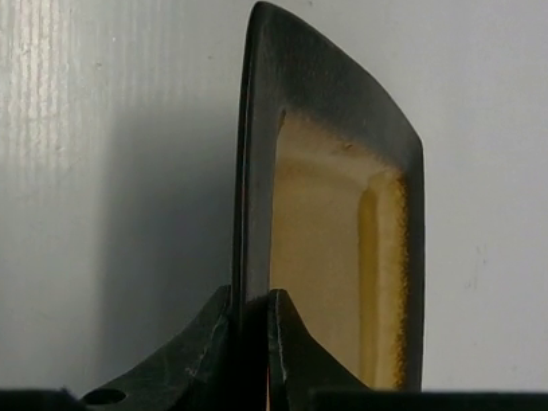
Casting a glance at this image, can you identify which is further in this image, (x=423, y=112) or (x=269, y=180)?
(x=423, y=112)

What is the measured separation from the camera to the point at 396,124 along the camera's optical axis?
0.247m

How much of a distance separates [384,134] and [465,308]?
0.136 metres

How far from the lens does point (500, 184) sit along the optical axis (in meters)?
0.319

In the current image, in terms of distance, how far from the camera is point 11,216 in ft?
0.625

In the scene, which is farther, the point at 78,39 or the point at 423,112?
the point at 423,112

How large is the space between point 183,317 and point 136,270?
29 mm

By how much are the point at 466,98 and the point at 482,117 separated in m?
0.017

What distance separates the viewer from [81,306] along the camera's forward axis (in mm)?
203

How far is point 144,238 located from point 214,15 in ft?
0.322

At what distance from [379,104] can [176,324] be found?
12.7cm

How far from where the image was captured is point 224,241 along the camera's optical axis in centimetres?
23.2

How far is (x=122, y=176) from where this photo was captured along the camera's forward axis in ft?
0.688

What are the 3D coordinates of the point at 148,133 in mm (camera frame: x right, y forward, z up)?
(-51, 214, 29)

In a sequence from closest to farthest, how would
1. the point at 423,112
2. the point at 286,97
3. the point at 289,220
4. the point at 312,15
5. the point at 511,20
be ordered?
the point at 286,97 → the point at 289,220 → the point at 312,15 → the point at 423,112 → the point at 511,20

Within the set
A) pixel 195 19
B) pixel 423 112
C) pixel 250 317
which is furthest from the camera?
pixel 423 112

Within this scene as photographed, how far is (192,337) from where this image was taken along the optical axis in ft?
0.337

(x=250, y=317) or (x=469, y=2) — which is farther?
(x=469, y=2)

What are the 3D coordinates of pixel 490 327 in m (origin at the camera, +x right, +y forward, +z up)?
(0.134, 0.320, -0.075)

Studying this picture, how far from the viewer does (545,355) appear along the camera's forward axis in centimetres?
35.0

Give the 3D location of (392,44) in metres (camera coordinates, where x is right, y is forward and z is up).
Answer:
(0.061, 0.274, 0.082)

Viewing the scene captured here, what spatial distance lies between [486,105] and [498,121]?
0.014 metres

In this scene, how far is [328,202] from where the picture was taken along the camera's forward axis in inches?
8.03
